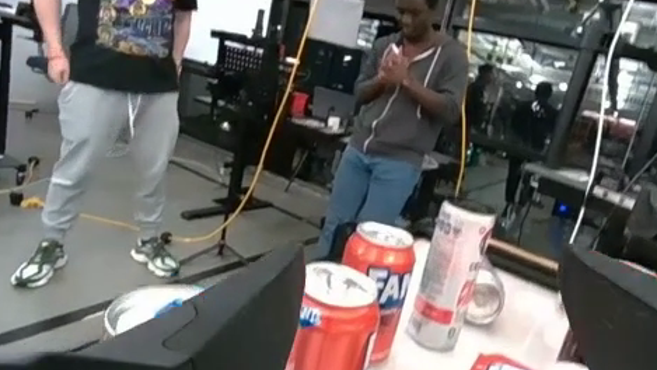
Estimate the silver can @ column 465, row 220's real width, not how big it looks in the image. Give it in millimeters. That'd be about 53 mm.
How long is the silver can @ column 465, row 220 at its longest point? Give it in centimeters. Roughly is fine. 16 cm.
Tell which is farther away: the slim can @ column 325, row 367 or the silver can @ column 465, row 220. The farther one is the silver can.
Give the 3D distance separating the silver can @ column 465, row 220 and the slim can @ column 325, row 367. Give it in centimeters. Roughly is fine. Roughly 22 cm.
